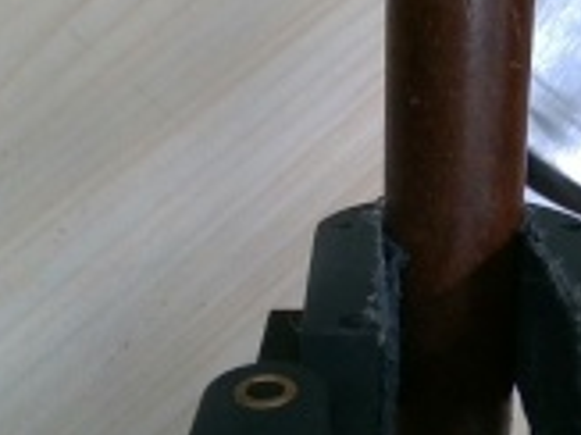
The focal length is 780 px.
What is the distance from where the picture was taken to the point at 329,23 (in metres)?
0.232

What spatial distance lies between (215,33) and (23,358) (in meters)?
0.103

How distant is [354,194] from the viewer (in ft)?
0.697

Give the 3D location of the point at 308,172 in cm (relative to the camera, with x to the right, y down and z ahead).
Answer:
(0.6, -1.2, 21.3)

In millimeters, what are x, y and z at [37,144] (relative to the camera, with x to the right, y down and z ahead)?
(-66, -19, 214)

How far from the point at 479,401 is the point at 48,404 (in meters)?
0.133

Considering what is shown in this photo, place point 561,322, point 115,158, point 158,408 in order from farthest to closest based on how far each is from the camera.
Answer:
1. point 115,158
2. point 158,408
3. point 561,322

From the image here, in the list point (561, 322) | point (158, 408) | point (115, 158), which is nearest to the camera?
point (561, 322)

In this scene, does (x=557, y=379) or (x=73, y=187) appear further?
(x=73, y=187)

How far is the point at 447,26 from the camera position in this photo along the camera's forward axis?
76mm

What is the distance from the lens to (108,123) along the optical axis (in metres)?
0.217

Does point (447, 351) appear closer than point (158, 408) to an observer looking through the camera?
Yes

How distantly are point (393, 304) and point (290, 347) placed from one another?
1.1cm

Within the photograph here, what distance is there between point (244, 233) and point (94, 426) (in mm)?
59

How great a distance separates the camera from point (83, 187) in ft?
0.688

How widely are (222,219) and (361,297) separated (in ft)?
0.450

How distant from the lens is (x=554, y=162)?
0.214m

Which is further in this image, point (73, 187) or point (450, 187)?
point (73, 187)

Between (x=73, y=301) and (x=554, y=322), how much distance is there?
149 mm

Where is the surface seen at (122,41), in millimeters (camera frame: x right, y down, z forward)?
(-47, -50, 227)

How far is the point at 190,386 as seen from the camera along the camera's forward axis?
7.58 inches

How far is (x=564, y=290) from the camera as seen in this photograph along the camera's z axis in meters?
0.071

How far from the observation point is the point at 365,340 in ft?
0.226
